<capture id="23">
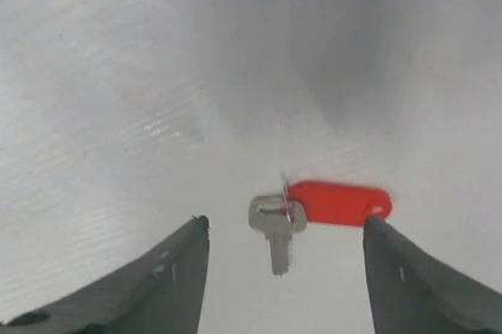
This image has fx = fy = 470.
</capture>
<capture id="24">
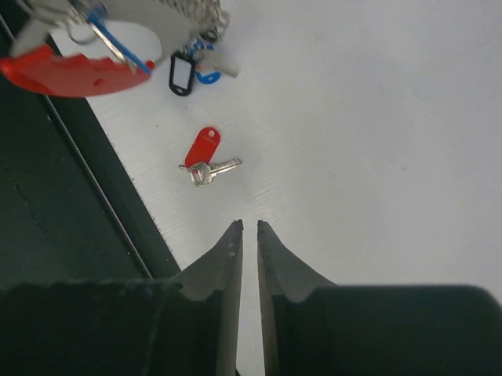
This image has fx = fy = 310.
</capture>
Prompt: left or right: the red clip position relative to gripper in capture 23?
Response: right

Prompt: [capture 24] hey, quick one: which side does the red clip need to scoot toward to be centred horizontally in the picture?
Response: right

